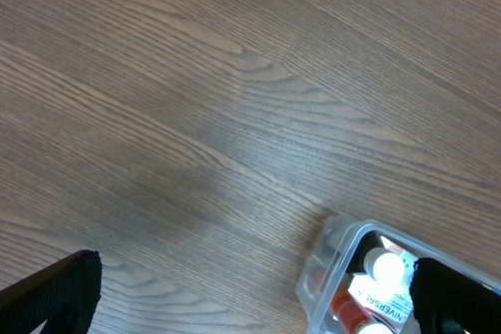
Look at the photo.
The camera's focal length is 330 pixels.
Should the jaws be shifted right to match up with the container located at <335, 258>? yes
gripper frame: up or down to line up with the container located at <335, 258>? down
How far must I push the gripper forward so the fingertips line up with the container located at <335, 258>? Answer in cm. about 17.1 cm
